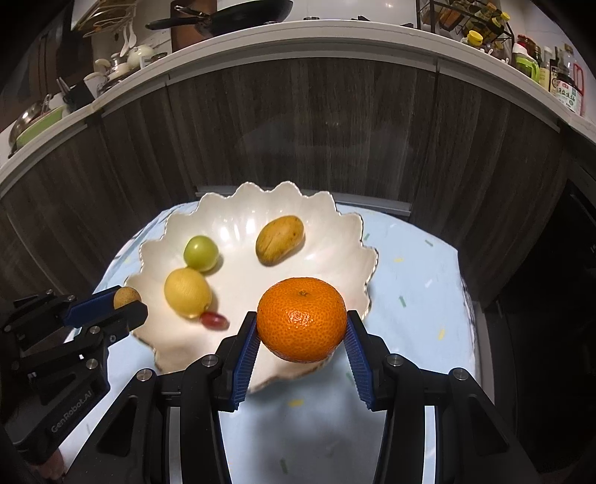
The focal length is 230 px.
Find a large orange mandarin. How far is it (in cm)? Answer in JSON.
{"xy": [302, 319], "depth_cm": 9.9}
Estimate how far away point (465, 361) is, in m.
0.18
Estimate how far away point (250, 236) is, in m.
0.33
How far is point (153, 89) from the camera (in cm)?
37.6
